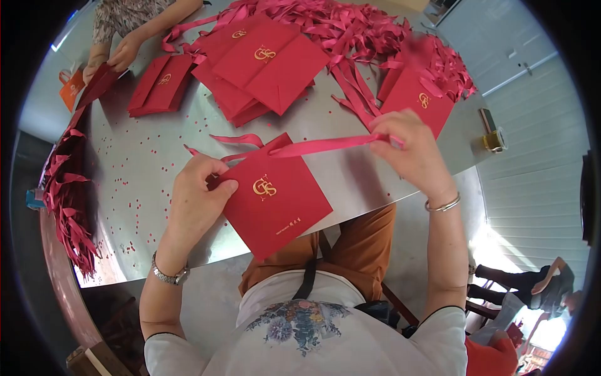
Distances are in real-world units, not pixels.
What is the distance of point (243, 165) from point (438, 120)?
400mm

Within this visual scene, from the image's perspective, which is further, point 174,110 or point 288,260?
point 288,260

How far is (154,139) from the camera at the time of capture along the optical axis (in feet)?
0.906

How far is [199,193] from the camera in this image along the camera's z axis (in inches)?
7.87

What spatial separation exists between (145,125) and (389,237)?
66.9 cm

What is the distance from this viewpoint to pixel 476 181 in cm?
137.6

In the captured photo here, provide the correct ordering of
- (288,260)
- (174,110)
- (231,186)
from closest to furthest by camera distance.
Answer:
1. (231,186)
2. (174,110)
3. (288,260)

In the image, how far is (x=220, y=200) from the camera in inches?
8.76

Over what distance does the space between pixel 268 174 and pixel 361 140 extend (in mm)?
138

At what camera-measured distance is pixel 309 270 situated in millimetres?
401

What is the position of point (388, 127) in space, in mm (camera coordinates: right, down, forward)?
(104, -87, 209)

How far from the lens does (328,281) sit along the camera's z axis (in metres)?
0.385

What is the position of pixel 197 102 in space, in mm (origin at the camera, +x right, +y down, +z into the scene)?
(-202, -182, 293)

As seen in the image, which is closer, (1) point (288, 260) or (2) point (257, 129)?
(2) point (257, 129)

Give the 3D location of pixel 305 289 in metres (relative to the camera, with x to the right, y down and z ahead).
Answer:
(0.003, 0.176, 0.340)

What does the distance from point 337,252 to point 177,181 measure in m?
0.426

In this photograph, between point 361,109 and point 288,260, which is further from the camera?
point 288,260

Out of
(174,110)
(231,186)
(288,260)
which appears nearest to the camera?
(231,186)

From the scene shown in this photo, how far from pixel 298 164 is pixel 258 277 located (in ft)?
0.945

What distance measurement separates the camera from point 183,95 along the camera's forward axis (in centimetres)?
28.1

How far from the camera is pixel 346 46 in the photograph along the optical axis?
0.304m

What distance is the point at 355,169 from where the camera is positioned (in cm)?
41.7

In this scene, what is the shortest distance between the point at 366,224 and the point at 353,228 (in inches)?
1.51
